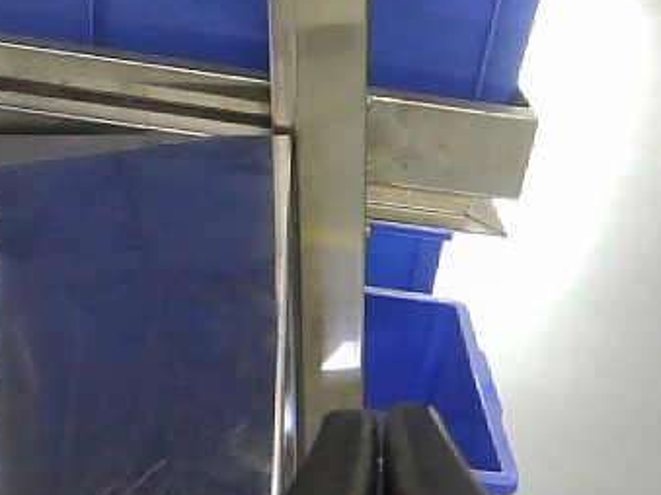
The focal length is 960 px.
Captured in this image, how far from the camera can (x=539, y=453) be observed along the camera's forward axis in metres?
1.59

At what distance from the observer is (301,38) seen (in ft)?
2.06

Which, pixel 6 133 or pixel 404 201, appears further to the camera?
pixel 404 201

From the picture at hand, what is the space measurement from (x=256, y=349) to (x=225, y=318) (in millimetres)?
30

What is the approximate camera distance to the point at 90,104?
67.9 cm

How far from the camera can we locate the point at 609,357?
1827mm

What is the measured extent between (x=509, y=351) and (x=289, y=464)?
60.04 inches

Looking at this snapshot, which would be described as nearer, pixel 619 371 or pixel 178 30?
pixel 178 30

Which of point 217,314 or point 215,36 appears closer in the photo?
point 217,314

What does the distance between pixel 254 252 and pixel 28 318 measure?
11.6cm

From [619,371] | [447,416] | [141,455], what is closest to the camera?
[141,455]

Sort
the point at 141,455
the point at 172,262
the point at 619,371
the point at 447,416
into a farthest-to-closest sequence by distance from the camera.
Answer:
the point at 619,371 → the point at 447,416 → the point at 172,262 → the point at 141,455

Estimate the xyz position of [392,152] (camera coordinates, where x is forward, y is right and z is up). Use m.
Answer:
(0.729, 0.047, 0.072)

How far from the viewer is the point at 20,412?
37.5 centimetres

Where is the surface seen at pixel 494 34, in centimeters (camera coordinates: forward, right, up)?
(73.3, 12.5, 16.3)

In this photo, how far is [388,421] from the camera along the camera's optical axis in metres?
0.11

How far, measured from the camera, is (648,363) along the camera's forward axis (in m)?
1.81

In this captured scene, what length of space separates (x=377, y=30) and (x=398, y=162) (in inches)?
3.97

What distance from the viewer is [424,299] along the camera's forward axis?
120.0 cm

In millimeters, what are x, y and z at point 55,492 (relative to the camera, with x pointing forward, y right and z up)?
(334, -92, -83)

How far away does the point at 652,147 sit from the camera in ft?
9.10

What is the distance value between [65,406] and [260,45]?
410 mm

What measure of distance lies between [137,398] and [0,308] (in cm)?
10.1
